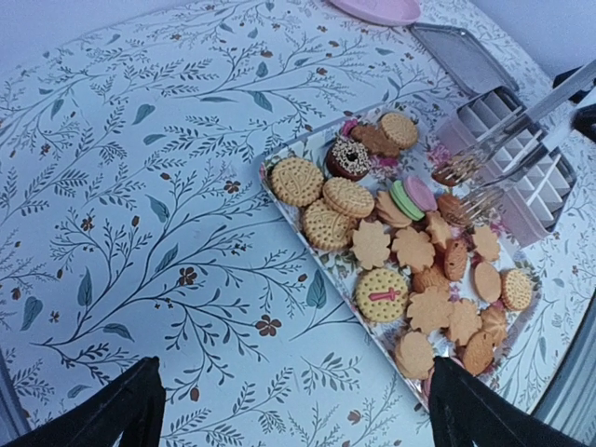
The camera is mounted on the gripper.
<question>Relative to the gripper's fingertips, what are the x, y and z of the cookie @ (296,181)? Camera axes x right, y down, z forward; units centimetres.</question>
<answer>(0.1, -8.6, 18.7)</answer>
